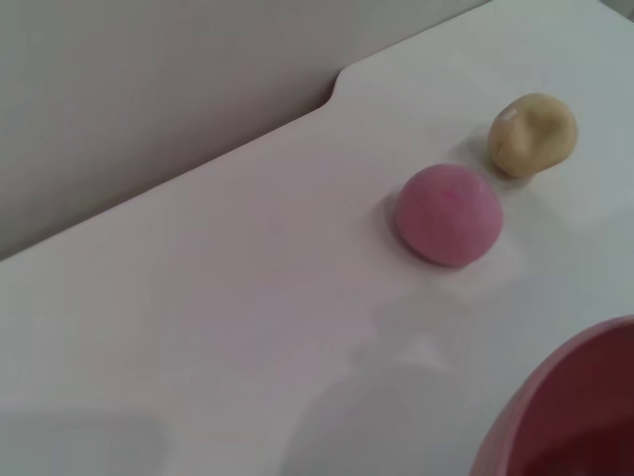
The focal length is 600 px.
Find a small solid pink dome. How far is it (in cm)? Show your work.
Pixel: (450, 218)
Edges: (412, 178), (485, 251)
Size in pixels = sqrt((485 - 412)^2 + (251 - 178)^2) = 103 px
True size: about 6.3 cm
Depth = focal length * true size / size in pixels = 600 * 6.3 / 103 = 36.7 cm
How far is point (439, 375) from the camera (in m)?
0.324
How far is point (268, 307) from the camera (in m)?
0.326
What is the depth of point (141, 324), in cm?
30.4
